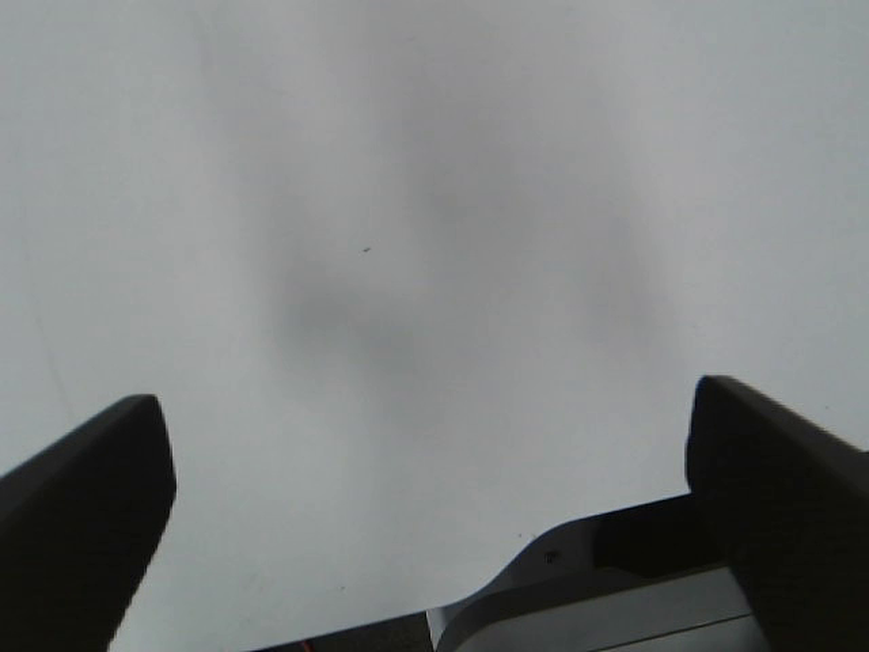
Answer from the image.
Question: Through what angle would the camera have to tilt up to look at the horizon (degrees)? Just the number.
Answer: 84

